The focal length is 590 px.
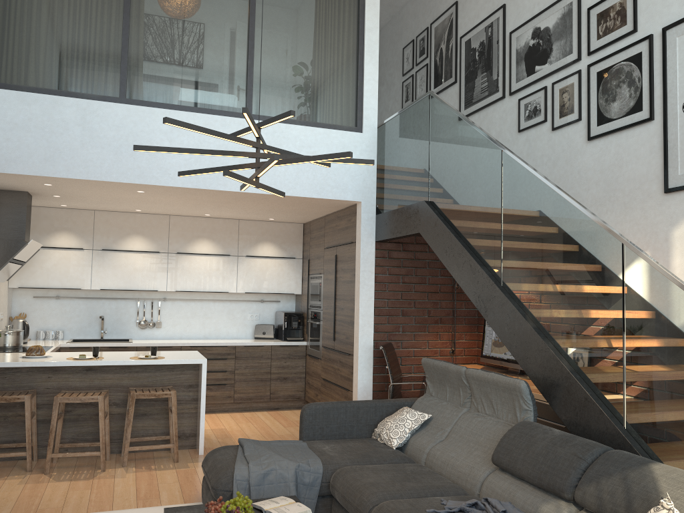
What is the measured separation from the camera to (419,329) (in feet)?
20.0

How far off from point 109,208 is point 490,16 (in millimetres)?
4754

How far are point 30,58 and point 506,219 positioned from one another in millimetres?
4164

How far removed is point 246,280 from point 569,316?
4935 mm

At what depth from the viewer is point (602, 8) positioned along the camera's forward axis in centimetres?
480

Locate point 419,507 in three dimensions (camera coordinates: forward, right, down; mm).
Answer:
(2927, 381, 1243)

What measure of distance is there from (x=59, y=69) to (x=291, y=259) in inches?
143

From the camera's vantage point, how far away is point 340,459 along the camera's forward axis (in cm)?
378

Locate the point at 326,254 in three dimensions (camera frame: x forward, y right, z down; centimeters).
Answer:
(694, -18, -2)

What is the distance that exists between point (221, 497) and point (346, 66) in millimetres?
4479

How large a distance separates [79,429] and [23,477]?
67cm

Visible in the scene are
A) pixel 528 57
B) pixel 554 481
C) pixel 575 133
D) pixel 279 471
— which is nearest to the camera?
pixel 554 481

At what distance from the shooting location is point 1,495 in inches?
164

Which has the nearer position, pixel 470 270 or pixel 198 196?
pixel 470 270

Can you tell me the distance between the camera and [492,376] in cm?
372

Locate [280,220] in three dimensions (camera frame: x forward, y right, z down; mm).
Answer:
(7683, -793, -464)

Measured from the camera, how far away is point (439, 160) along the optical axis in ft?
16.0

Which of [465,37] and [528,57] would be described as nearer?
[528,57]

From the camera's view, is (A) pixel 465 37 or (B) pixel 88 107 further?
(A) pixel 465 37

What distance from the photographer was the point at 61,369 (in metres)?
5.16

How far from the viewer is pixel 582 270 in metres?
3.30

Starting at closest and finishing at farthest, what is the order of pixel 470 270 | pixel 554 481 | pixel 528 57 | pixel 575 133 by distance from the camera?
pixel 554 481 < pixel 470 270 < pixel 575 133 < pixel 528 57

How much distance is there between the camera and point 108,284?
23.1 ft
